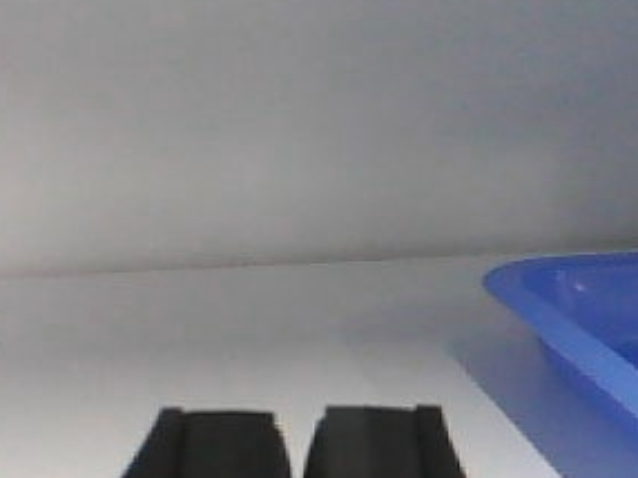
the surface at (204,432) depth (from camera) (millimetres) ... 108
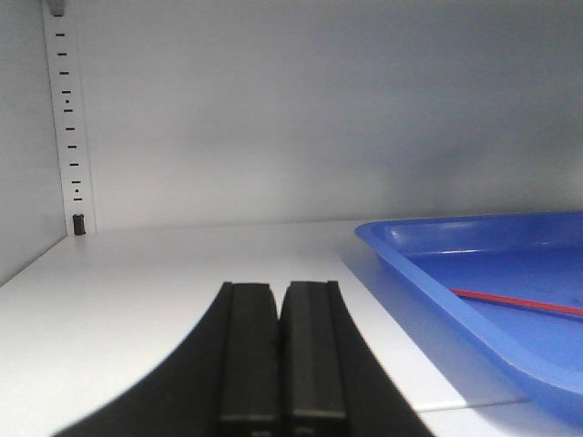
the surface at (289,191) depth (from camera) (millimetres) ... 543
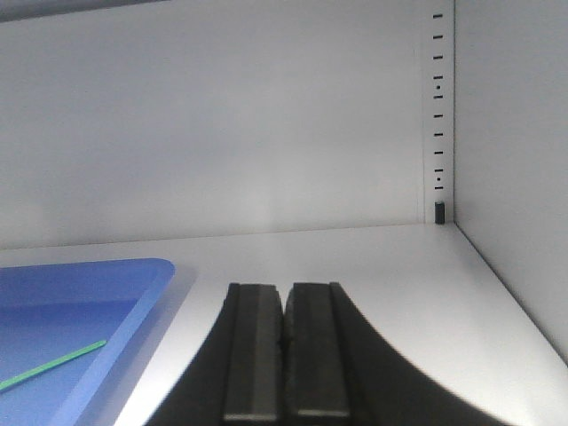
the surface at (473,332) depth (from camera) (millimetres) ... 306
